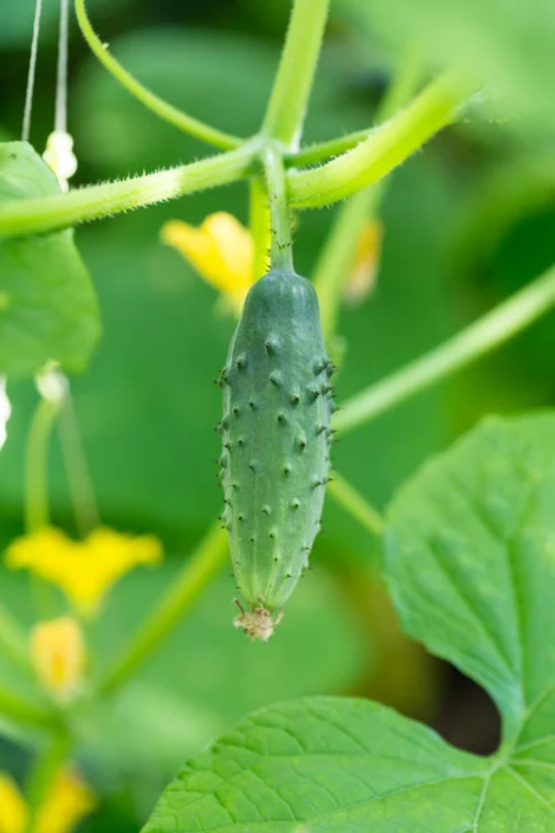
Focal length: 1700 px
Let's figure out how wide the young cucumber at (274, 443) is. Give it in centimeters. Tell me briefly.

The true width of the young cucumber at (274, 443) is 2.4 cm.

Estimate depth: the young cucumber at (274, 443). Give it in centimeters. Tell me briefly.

Looking through the camera, the young cucumber at (274, 443) is about 38.4 cm away.

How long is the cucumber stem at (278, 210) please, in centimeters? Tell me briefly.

The physical length of the cucumber stem at (278, 210) comes to roughly 2.9 cm.

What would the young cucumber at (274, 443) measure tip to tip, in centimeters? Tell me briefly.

The estimated length of the young cucumber at (274, 443) is 8.2 cm.

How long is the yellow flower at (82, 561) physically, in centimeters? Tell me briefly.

The overall length of the yellow flower at (82, 561) works out to 5.6 cm.

